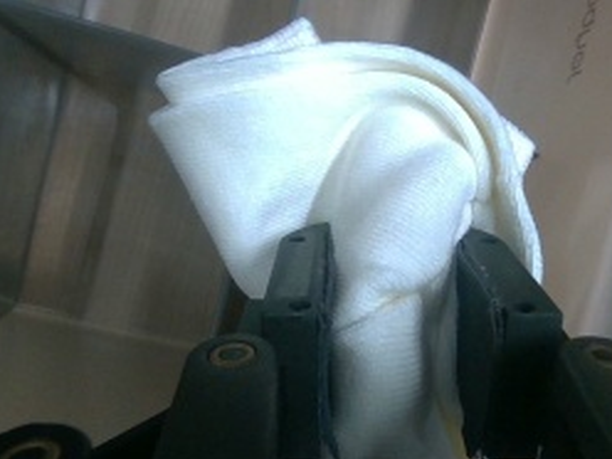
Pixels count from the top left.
Q1. What distance separates the surface at (x=588, y=336) from the camera (meters)? Answer in JSON.
A1. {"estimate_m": 0.078}

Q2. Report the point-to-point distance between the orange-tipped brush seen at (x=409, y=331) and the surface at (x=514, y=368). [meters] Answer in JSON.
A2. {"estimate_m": null}

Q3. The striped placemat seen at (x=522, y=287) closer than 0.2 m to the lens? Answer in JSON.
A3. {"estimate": null}

Q4. At which pixel can you see the crumpled white woven cloth, and how far away, in meters? Answer in JSON.
A4. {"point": [359, 169], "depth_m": 0.098}

